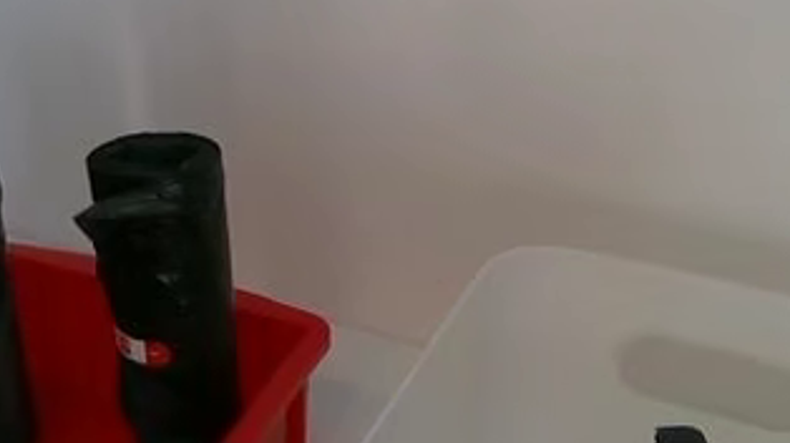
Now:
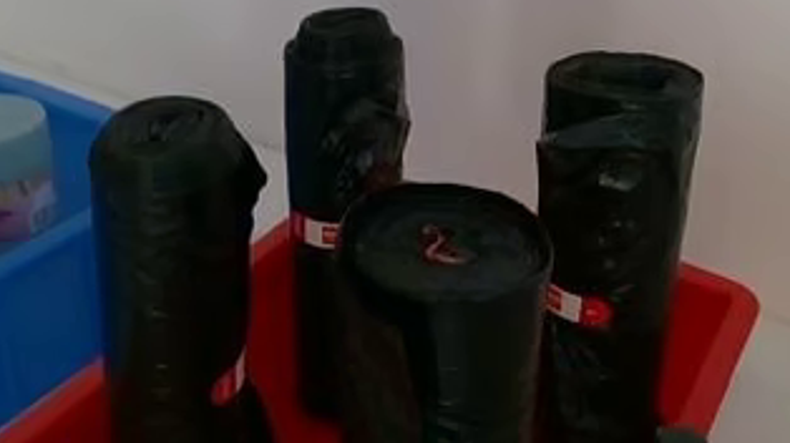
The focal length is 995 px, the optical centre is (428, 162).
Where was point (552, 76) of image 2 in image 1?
[92, 160]
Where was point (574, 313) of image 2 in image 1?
[141, 355]
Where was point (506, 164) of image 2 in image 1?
hidden
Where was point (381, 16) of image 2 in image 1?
out of view
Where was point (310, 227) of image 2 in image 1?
out of view
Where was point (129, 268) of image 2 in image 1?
out of view
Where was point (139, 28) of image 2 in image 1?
out of view
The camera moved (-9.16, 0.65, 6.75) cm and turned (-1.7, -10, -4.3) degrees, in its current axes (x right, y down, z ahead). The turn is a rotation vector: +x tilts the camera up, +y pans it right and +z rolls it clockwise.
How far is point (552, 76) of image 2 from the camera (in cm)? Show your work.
Match in image 1: (92, 160)
Lens distortion: small
Corrected for the turn = (92, 160) rotated by (1.7, 10, 4.3) degrees = (278, 113)
Parallax in x = 278 - 552 = -274 px
Pixels from centre = 278 - 428 = -150 px
Depth = (focal length * move right - pixels from centre * move ahead) / parallax = (995 * (-9.16) - (-150) * 6.75) / (-274) = (-9114.2 - (-1012.5)) / (-274) = -8101.7 / (-274) = 29.6 cm
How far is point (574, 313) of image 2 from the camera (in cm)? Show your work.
Match in image 1: (141, 355)
Lens distortion: small
Corrected for the turn = (141, 355) rotated by (1.7, 10, 4.3) degrees = (311, 304)
Parallax in x = 311 - 574 = -263 px
Pixels from centre = 311 - 428 = -117 px
Depth = (focal length * move right - pixels from centre * move ahead) / parallax = (995 * (-9.16) - (-117) * 6.75) / (-263) = (-9114.2 - (-789.75)) / (-263) = -8324.45 / (-263) = 31.7 cm
